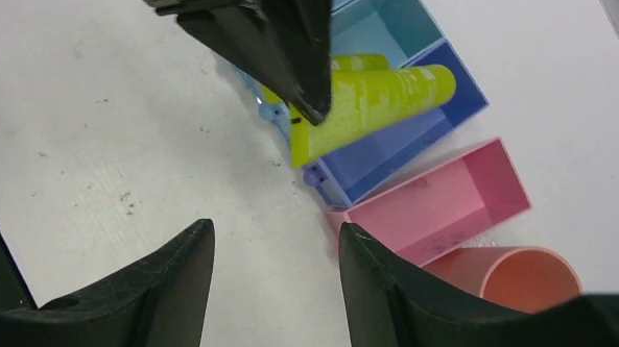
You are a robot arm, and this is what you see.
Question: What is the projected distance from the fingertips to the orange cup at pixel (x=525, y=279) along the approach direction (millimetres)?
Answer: 80 millimetres in the pointing direction.

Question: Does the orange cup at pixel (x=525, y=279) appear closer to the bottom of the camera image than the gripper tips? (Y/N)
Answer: Y.

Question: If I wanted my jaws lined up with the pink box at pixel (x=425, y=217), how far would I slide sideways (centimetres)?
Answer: Roughly 15.2 centimetres to the right for the pink box at pixel (x=425, y=217).

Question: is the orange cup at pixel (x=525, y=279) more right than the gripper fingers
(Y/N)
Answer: Y

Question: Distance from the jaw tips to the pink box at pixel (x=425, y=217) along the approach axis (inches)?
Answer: Around 6.5 inches to go.

